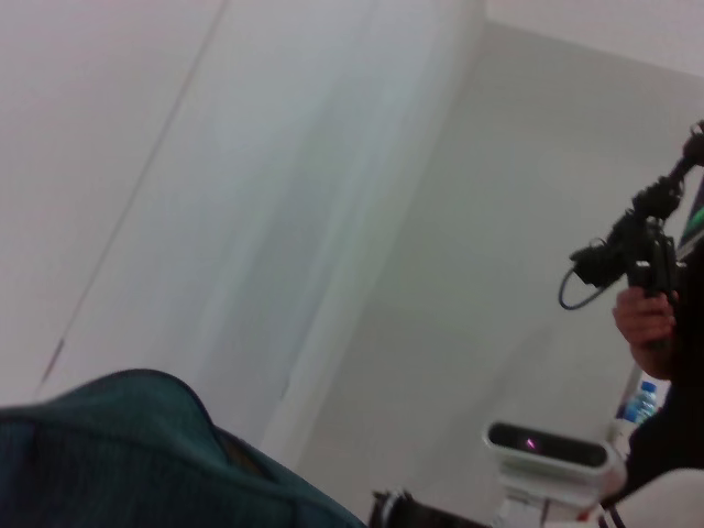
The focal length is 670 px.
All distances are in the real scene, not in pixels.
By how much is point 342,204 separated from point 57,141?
0.674 m

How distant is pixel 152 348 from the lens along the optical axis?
31.63 inches

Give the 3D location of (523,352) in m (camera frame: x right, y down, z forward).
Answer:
(0.411, 0.198, 1.557)

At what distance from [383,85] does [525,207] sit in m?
0.611

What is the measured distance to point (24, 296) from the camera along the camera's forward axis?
586 mm

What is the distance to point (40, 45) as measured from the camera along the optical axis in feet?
1.631

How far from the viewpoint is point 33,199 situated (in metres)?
0.551

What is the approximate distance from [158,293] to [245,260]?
0.595 feet

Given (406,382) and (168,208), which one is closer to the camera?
(168,208)

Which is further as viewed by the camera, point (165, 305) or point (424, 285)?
point (424, 285)

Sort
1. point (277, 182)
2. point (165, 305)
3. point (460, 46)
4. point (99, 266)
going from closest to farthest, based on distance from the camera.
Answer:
point (99, 266) → point (165, 305) → point (277, 182) → point (460, 46)

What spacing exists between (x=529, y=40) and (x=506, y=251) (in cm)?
52.5

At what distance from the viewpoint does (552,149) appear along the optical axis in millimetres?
1609

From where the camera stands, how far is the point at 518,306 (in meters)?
1.577

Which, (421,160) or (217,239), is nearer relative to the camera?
(217,239)

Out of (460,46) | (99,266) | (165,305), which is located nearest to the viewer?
(99,266)

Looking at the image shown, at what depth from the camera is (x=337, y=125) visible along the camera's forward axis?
3.388ft

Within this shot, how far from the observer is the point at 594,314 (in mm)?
1561

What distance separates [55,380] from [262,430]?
61.4 cm

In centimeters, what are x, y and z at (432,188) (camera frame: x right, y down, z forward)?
(21.3, -19.2, 162.9)

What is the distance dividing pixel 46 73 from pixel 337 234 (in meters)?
0.744

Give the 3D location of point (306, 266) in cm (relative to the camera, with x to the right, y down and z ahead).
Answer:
(-6.7, -0.1, 114.2)

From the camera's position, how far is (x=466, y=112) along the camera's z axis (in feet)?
5.388
